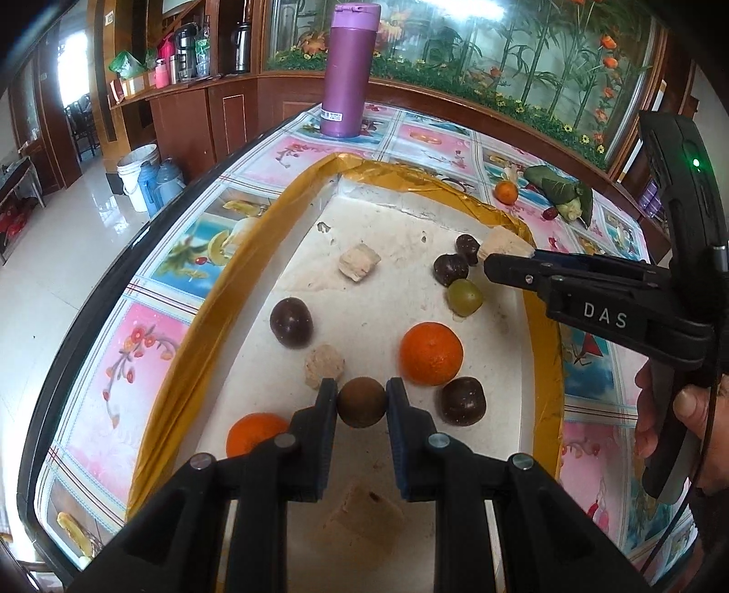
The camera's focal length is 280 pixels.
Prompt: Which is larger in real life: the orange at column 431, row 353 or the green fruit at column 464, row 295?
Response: orange

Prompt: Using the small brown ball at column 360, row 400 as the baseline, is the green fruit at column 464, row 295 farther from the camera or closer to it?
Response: farther

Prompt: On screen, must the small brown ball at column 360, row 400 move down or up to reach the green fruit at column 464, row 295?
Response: up

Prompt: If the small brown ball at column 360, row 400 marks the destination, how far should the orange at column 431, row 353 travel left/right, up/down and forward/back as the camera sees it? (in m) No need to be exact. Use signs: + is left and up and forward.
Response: (0.04, -0.01, -0.03)

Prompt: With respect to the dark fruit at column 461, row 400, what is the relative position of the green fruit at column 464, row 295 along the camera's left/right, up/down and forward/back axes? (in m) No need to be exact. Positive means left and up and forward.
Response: (-0.02, 0.06, 0.04)

